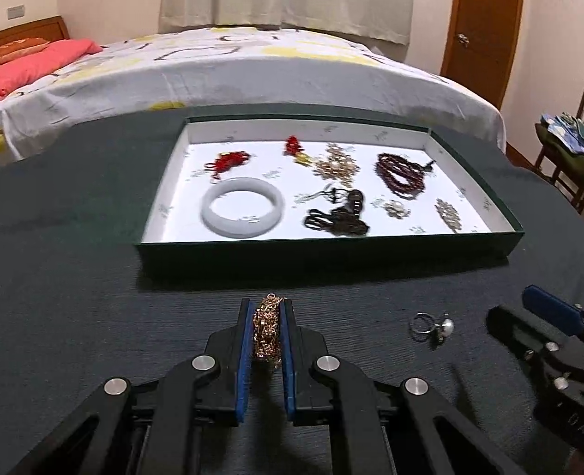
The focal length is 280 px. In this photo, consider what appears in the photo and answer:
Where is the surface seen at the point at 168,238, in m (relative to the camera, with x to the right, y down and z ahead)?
(-0.094, 0.001, 0.203)

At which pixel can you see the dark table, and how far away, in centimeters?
[35,309], 13.9 centimeters

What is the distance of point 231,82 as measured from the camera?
1.586 ft

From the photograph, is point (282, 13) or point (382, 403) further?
point (282, 13)

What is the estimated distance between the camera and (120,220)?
21.4cm

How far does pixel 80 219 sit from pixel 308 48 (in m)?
0.686

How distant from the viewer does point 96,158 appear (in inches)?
11.29

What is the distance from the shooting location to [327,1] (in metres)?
1.313

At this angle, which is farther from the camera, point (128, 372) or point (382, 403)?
point (128, 372)

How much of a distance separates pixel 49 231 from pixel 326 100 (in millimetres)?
512

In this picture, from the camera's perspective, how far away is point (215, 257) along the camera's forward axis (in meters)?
0.166

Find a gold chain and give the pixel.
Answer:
(265, 332)

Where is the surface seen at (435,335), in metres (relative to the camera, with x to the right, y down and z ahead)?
(0.097, 0.065, 0.165)

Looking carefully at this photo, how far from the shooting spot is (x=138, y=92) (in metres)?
0.464

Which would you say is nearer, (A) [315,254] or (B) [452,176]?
(A) [315,254]

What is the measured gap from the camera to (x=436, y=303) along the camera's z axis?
0.185m

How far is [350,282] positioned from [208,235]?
0.359 feet

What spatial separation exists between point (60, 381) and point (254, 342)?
12.8 centimetres

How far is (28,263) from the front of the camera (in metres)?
0.165

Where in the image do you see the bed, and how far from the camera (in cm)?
[220,64], 46.7 cm

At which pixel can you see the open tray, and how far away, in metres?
(331, 243), 0.170 metres
